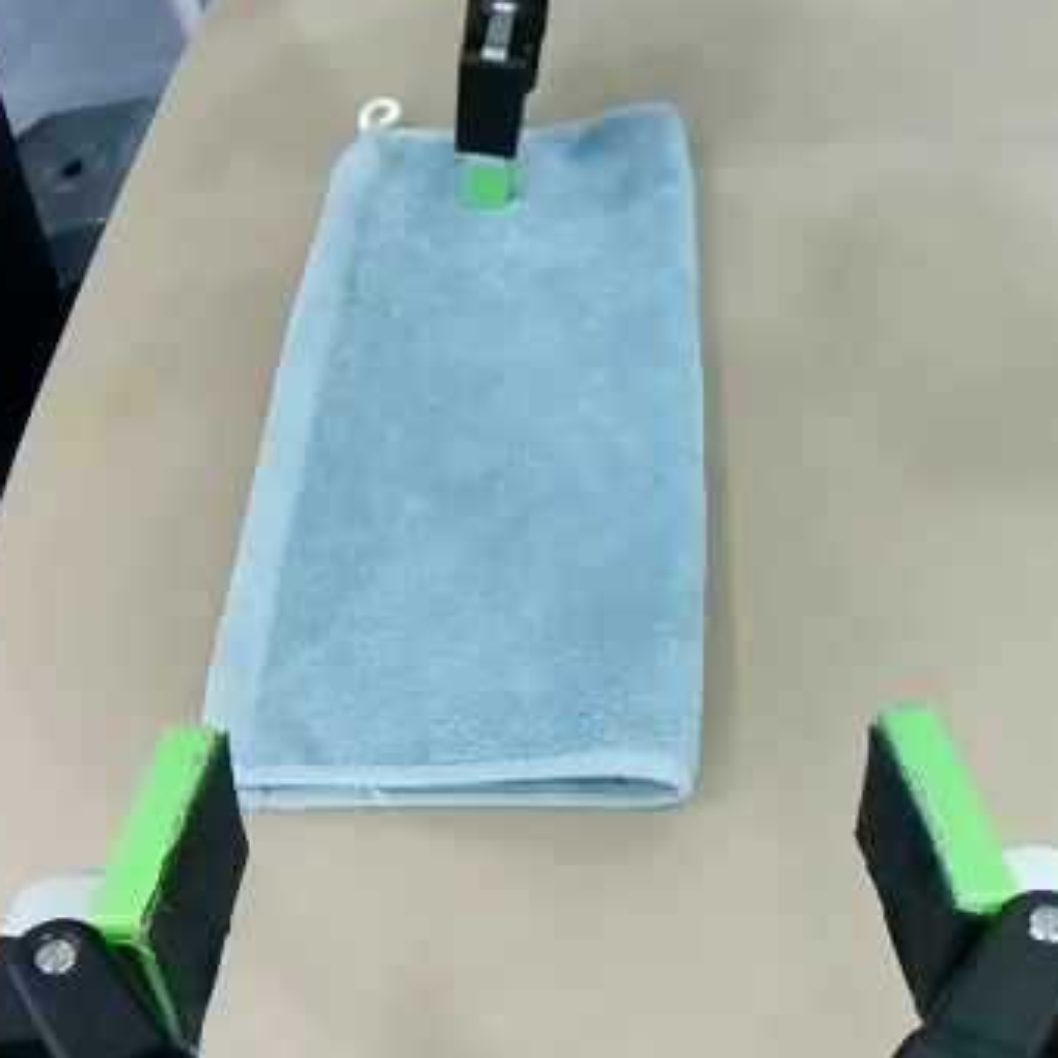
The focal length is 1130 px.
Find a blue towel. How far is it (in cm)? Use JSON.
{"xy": [468, 589], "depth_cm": 40.9}
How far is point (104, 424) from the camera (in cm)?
48.0
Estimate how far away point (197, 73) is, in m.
0.65
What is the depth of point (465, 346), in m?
0.48
